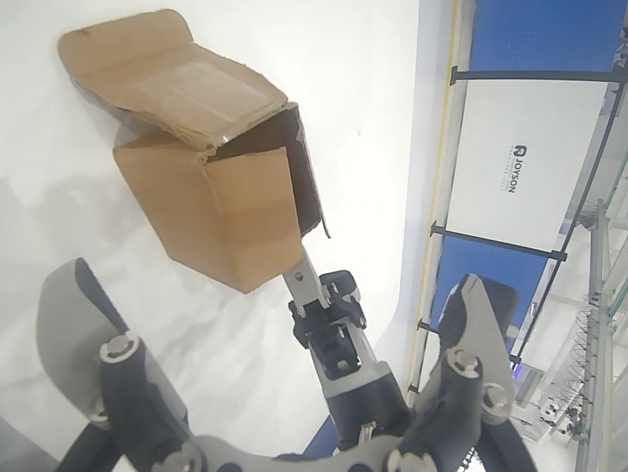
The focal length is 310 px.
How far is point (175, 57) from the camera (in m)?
0.173
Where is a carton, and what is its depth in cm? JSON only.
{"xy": [222, 182], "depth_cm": 14.3}
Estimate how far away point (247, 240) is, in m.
0.166
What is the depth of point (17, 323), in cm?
16.1
